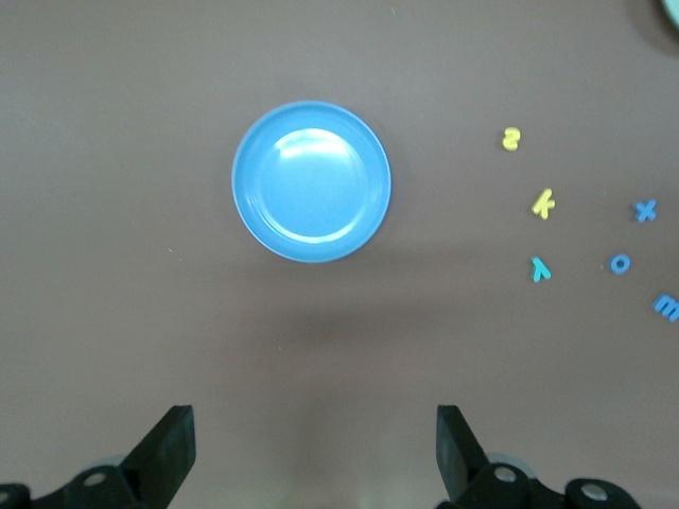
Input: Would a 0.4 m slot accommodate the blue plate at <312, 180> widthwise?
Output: yep
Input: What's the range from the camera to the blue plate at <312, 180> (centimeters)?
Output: Its depth is about 53 cm.
